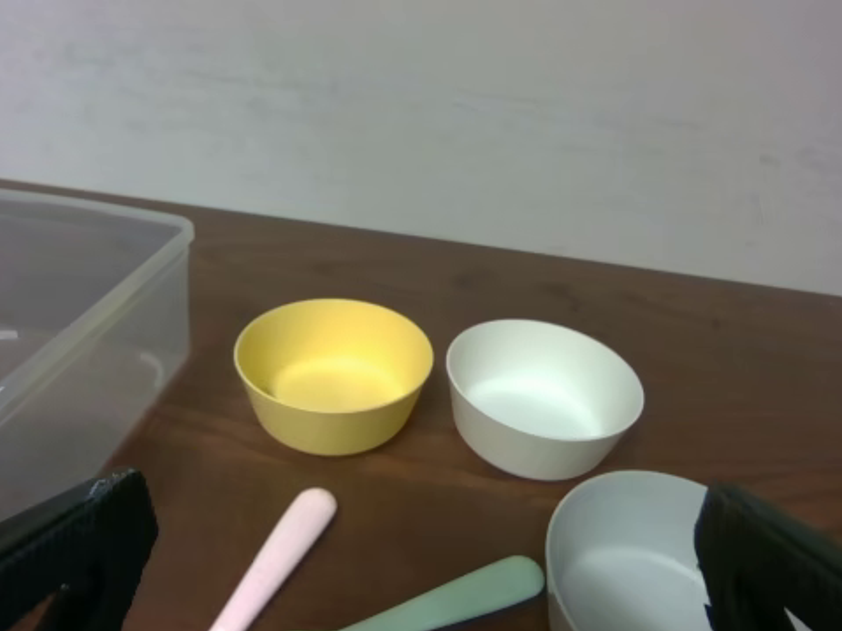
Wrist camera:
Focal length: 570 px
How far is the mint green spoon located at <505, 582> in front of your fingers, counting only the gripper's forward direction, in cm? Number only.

11.8

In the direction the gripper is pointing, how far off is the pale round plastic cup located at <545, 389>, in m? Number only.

0.257

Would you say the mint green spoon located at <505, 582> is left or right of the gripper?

right

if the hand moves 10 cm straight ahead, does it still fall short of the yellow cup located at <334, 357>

yes

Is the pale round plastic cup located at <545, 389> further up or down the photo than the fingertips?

up

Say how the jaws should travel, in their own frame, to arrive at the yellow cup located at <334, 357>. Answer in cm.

5.7 to the left / 11.7 down / 26.8 forward

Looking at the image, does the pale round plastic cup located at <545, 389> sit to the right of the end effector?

yes

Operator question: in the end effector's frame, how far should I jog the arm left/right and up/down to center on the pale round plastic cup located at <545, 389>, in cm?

8.5 to the right / 13.4 down

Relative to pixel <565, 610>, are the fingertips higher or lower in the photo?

higher

